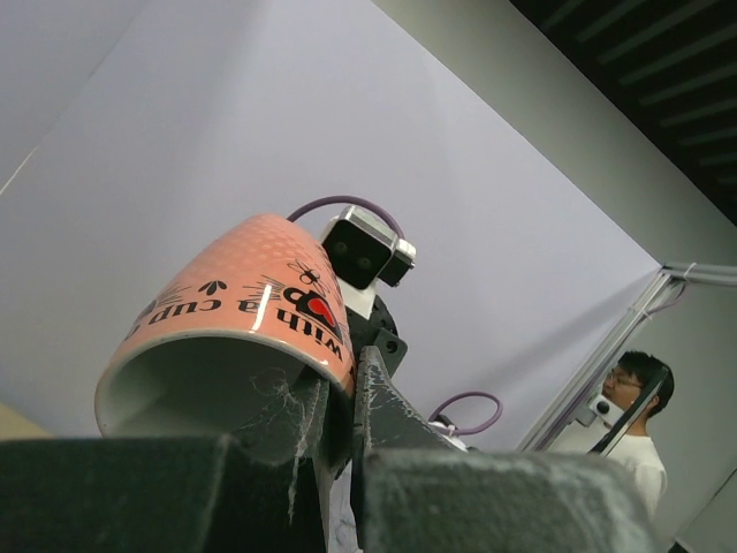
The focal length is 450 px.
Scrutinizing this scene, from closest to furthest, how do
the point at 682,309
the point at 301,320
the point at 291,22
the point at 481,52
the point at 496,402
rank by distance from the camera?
the point at 301,320 → the point at 291,22 → the point at 496,402 → the point at 481,52 → the point at 682,309

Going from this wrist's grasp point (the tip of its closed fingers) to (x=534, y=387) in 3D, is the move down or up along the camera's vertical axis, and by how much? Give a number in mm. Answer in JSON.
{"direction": "down", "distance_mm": 187}

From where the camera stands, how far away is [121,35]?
29.33 inches

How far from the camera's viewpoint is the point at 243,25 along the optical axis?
756 mm

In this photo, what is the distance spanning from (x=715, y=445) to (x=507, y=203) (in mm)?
2645

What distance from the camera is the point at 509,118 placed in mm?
2302

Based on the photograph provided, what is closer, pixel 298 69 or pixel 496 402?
pixel 298 69

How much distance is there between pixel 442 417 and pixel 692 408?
2.39 m

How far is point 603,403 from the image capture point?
2.821 ft

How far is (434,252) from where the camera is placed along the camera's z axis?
0.83m

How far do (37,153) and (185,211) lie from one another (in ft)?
0.86

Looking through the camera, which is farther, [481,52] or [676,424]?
[676,424]

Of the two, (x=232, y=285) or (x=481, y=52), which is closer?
(x=232, y=285)

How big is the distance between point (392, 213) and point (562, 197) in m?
0.32

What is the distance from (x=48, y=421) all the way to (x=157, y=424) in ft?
2.83

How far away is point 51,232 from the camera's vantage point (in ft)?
2.51

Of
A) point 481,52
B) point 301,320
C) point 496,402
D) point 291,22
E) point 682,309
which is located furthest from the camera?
point 682,309

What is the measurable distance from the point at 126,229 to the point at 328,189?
0.36 metres

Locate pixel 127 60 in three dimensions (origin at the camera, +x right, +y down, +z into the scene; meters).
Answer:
(-0.418, -0.372, 0.749)

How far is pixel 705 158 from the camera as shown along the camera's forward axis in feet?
7.46

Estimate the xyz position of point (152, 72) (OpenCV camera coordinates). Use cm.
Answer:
(-37.7, -35.4, 75.4)

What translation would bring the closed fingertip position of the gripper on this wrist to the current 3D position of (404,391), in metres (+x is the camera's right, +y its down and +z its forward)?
(0.066, 0.185, 0.703)

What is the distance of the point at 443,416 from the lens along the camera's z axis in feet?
2.79

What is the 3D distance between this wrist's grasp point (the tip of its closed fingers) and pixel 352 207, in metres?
0.16

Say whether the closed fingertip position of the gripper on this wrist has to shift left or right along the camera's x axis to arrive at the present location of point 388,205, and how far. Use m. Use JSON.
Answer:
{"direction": "right", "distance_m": 0.034}

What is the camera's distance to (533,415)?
0.89m

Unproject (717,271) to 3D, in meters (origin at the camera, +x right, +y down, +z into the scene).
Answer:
(0.606, -0.016, 0.781)
